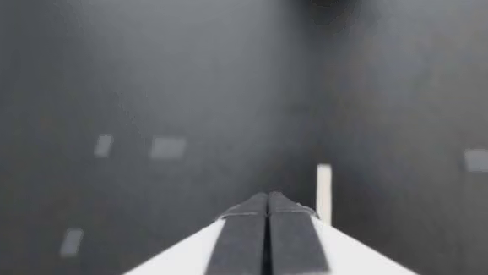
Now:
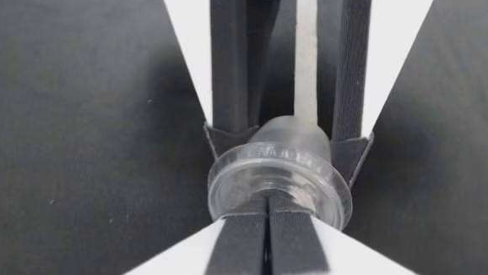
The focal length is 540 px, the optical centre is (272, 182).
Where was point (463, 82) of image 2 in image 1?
[428, 225]
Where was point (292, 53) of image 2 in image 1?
[315, 205]
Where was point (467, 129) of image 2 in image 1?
[430, 257]
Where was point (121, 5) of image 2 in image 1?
[203, 173]
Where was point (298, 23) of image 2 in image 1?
[319, 184]
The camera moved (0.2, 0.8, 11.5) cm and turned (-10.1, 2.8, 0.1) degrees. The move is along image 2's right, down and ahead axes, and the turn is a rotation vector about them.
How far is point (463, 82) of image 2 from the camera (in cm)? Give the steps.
In image 1: (428, 225)
Lens distortion: small
Without the rotation = (428, 225) rotated by (10.1, -2.8, -0.1) degrees = (400, 129)
Shift in x = 400 - 463 = -63 px
Pixels from centre = 400 - 272 = 128 px
Depth = (focal length * move right - pixels from centre * move ahead) / shift = (540 * 0.2 - 128 * 11.5) / (-63) = (108 - 1472) / (-63) = -1364 / (-63) = 21.7 cm
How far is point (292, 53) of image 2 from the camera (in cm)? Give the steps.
In image 1: (315, 205)
Lens distortion: small
Without the rotation = (315, 205) rotated by (10.1, -2.8, -0.1) degrees = (289, 109)
Shift in y = 109 - 53 = 56 px
Pixels from centre = 109 - 182 = -73 px
Depth = (focal length * move down - pixels from centre * move ahead) / shift = (540 * 0.8 - (-73) * 11.5) / 56 = (432 - (-839.5)) / 56 = 1271.5 / 56 = 22.7 cm
